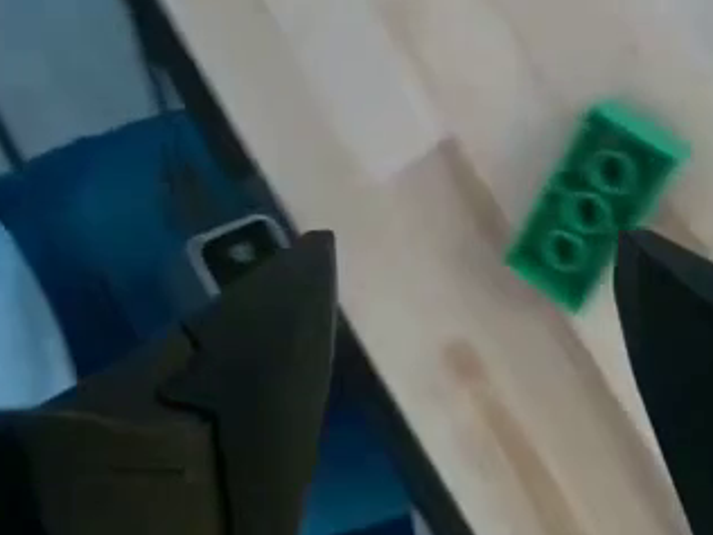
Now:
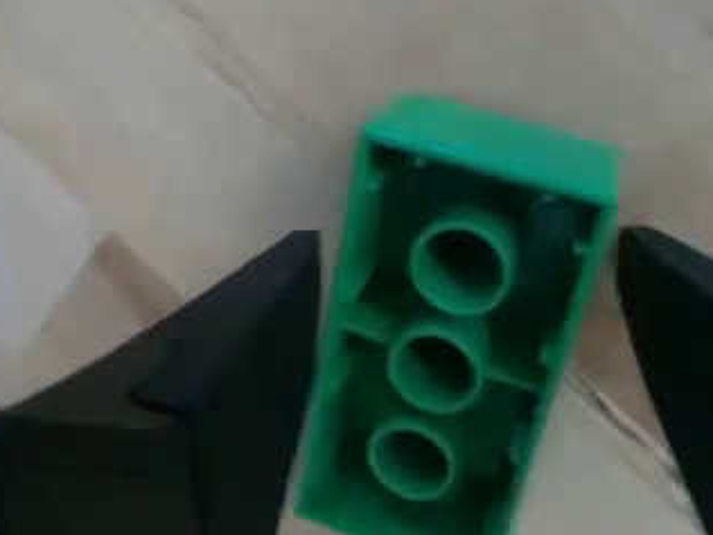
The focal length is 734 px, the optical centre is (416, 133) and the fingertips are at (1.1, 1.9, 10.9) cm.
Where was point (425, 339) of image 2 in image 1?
[584, 198]
